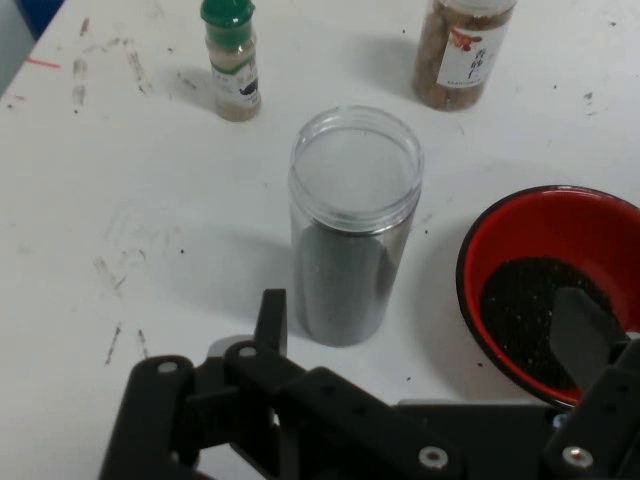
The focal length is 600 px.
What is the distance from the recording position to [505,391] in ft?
1.313

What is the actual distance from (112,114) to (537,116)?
13.93 inches

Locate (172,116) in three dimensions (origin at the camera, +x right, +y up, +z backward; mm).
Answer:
(-123, 102, -503)

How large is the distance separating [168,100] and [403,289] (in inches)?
9.99

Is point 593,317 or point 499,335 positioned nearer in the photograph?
point 593,317

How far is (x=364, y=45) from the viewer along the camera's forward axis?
0.546 m

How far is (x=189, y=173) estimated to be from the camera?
477 mm

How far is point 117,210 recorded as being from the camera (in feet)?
1.507

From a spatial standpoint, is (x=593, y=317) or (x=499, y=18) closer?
(x=593, y=317)

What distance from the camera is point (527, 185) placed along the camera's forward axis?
1.572 ft

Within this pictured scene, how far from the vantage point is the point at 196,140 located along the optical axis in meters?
0.492

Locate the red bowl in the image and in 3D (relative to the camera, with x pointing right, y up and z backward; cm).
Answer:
(555,270), at (16.5, -2.2, -42.9)

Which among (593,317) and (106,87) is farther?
(106,87)

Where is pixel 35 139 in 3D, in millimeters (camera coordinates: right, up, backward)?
(-229, 80, -489)

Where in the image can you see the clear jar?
(352, 225)

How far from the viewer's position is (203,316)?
0.421m

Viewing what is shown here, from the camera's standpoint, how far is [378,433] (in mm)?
101

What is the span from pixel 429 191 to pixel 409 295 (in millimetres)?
91

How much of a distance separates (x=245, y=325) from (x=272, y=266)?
0.048 m
